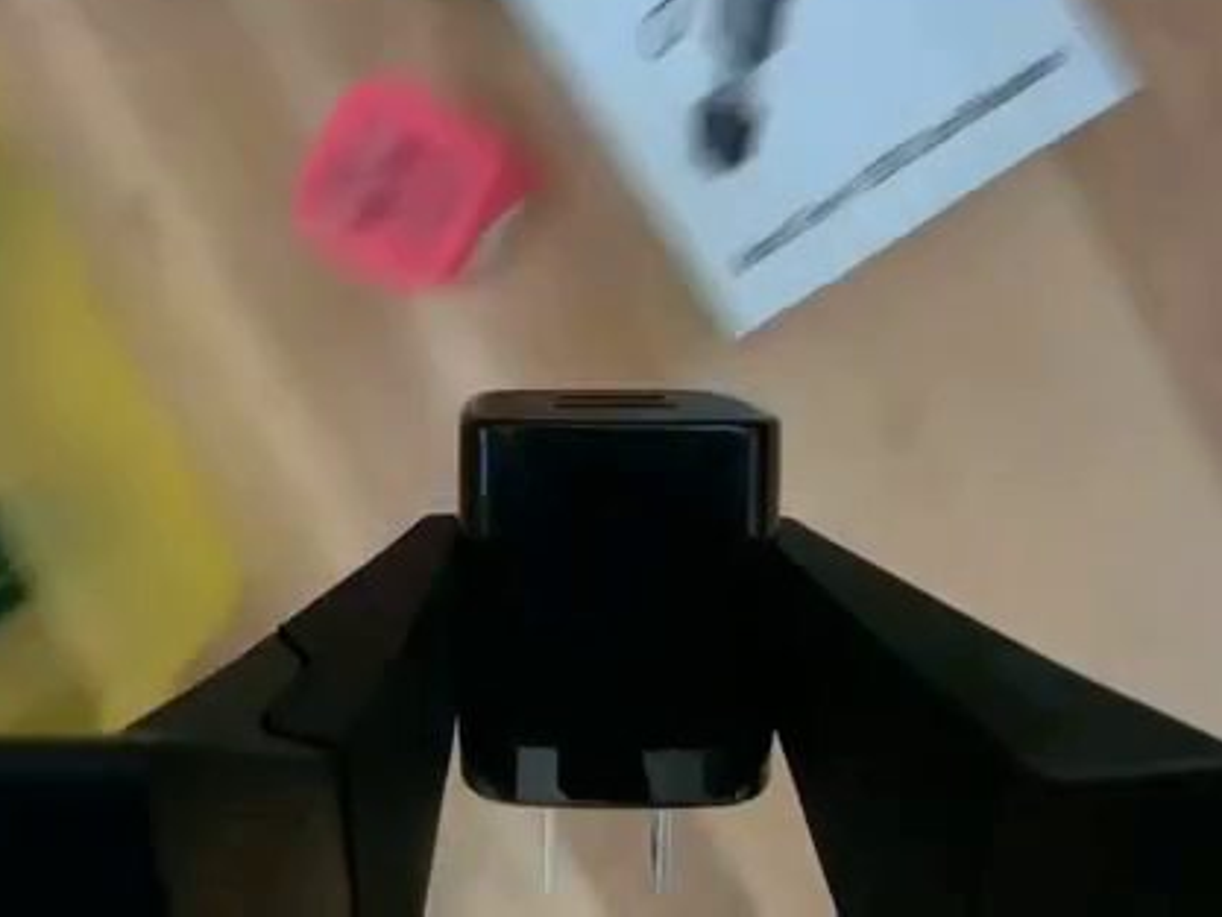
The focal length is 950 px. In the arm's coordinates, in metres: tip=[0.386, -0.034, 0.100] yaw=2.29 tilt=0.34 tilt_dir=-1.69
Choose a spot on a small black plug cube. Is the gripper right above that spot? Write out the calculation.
Small black plug cube: at (619, 496)
Where the gripper would land: (618, 563)
Gap right in the picture ≈ 0.001 m
Gap up in the picture ≈ 0.011 m
Picture right, in the arm's axes = (cos(yaw), sin(yaw)) = (cos(2.29), sin(2.29)) = (-0.659, 0.752)
Picture up, in the arm's axes = (-sin(yaw), cos(yaw)) = (-0.752, -0.659)
Move = gap right × picture right + gap up × picture up = 0.001 × (-0.659, 0.752) + 0.011 × (-0.752, -0.659) = (-0.009, -0.006) m
Goal = tip + move = (0.386, -0.034) + (-0.009, -0.006) = (0.377, -0.040) m
Distance to move = √((-0.009)² + (-0.006)²) = 0.011 m
Lined up (within 0.02 m)? 0.011 < 0.02, so yes
